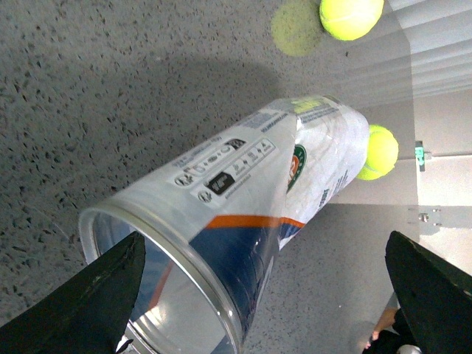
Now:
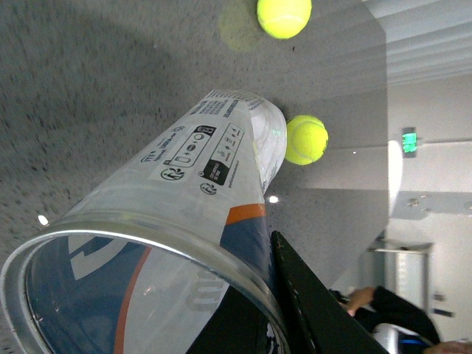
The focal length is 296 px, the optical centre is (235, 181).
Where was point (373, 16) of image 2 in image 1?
[401, 26]
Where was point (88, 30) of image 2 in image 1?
[173, 14]
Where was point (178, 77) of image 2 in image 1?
[256, 78]
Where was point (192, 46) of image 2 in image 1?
[268, 42]
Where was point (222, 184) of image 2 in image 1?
moved
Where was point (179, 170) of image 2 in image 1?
moved
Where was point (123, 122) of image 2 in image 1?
[207, 128]
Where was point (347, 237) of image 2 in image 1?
hidden
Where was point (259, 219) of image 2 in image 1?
on the gripper
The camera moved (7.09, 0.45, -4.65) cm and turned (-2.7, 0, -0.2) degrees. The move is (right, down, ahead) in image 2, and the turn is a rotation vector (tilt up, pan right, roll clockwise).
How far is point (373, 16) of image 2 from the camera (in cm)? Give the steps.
Same point in image 1: (401, 26)
Lens distortion: small
Corrected for the turn = (401, 26) rotated by (2.7, 0, 0.2) degrees = (406, 8)
Disparity in x = 406 - 373 = 33 px
Pixels from centre = 406 - 235 = 171 px
Depth = (focal length · move right - pixels from centre · move ahead) / disparity = (296 · 7.09 - 171 · (-4.65)) / 33 = (2098.64 - (-795.15)) / 33 = 2893.79 / 33 = 87.7 cm
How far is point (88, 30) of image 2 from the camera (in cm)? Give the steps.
Same point in image 1: (173, 14)
Lens distortion: small
Corrected for the turn = (173, 14) rotated by (2.7, 0, 0.2) degrees = (172, -5)
Disparity in x = 172 - 88 = 84 px
Pixels from centre = 172 - 235 = -63 px
Depth = (focal length · move right - pixels from centre · move ahead) / disparity = (296 · 7.09 - (-63) · (-4.65)) / 84 = (2098.64 - 292.95) / 84 = 1805.69 / 84 = 21.5 cm
